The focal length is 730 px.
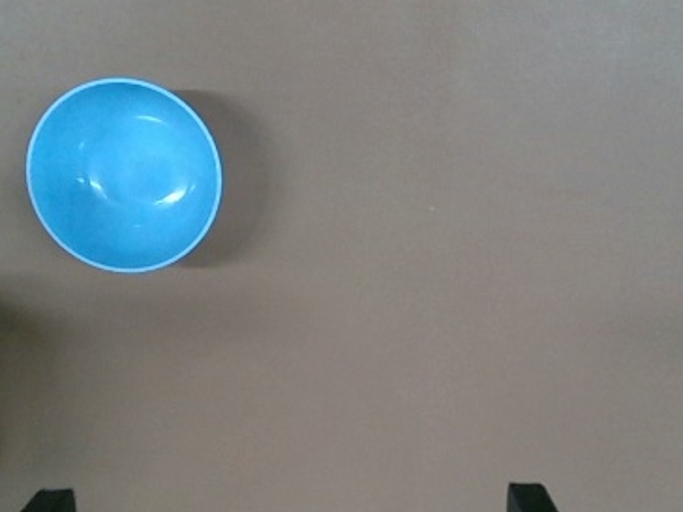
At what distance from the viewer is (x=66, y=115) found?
19.54 inches

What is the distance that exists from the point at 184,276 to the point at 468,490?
293mm

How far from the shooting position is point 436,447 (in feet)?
1.981

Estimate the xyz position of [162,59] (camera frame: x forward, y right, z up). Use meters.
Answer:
(0.532, -0.133, 0.146)

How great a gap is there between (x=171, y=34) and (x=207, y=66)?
1.35 inches

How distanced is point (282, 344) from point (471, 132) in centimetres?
22.2

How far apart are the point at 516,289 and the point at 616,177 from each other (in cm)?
11.4

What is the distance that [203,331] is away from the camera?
58.2cm

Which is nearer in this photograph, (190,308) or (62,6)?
(62,6)

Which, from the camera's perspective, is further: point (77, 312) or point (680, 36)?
point (77, 312)

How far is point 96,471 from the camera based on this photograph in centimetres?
61.3

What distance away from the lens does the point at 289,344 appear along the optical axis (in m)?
0.584

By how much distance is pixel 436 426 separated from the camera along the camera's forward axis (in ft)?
1.967

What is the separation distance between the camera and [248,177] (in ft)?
1.812

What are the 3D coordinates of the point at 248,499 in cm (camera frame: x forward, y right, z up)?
(61.7, -7.8, -20.4)

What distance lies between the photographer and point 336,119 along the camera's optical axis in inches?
21.30

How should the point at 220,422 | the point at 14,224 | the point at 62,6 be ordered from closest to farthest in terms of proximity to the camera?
the point at 62,6 < the point at 14,224 < the point at 220,422

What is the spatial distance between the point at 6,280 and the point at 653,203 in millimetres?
508

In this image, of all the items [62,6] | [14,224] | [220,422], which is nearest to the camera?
[62,6]

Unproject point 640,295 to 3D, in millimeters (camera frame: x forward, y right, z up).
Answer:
(571, 235, -31)

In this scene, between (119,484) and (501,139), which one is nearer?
(501,139)

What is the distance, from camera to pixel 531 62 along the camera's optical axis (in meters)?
0.529

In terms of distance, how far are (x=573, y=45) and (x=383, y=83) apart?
0.464 ft
